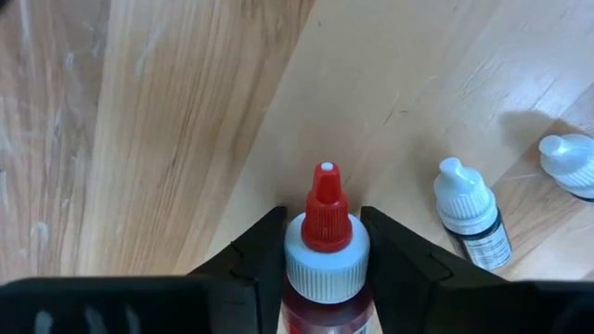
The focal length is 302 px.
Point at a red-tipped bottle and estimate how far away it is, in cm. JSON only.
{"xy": [325, 243], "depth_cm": 8.3}
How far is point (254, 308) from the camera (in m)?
0.061
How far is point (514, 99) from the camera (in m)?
0.092
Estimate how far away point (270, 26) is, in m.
0.074
